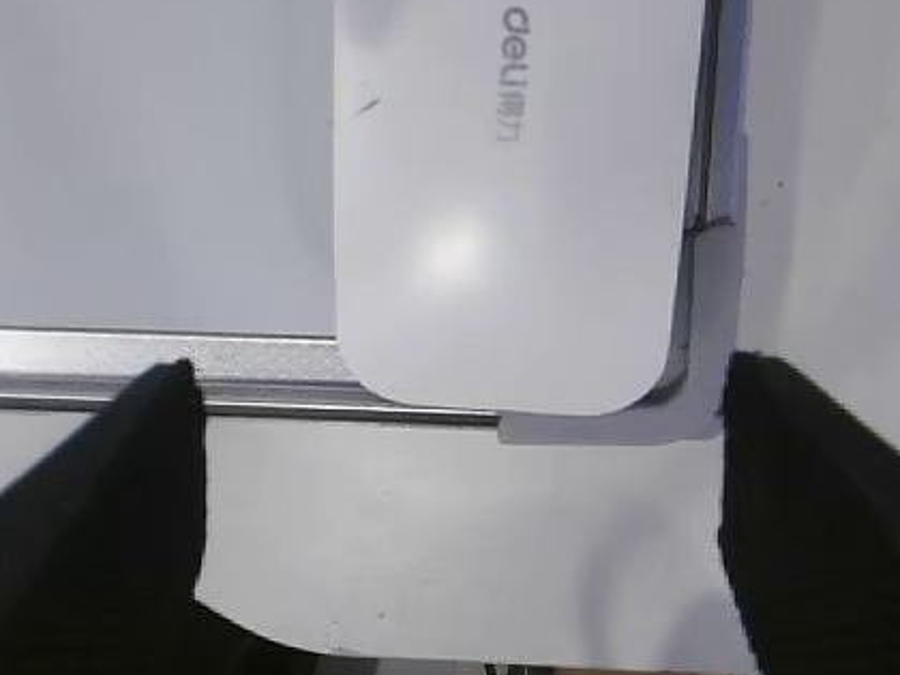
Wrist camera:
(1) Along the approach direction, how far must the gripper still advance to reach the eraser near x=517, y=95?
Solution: About 7.0cm
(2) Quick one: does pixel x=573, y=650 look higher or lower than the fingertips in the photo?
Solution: Lower
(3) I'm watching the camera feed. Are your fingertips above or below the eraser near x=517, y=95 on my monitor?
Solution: Below
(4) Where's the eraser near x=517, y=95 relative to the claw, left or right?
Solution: Right
